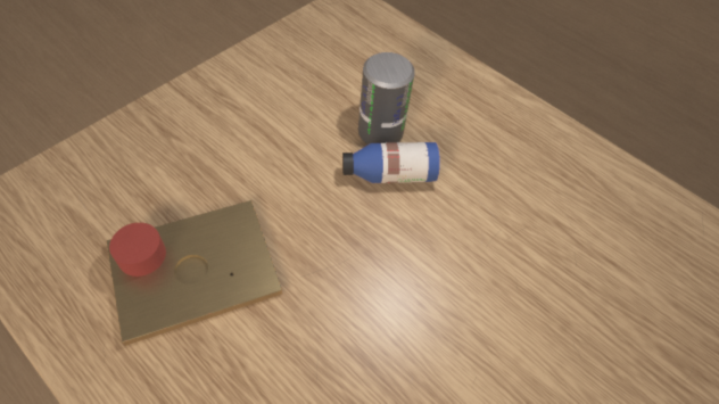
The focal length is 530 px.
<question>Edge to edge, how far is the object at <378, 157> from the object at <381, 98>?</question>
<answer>18 mm</answer>
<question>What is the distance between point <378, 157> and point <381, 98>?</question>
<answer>74 mm</answer>
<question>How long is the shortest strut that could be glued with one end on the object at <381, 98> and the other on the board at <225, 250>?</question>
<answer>182 mm</answer>
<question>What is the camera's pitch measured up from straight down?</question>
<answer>35°</answer>
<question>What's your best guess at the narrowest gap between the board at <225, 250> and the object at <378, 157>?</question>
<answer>122 mm</answer>
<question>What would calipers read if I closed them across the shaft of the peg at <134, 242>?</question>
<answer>54 mm</answer>
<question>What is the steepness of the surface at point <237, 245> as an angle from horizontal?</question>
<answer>0°</answer>
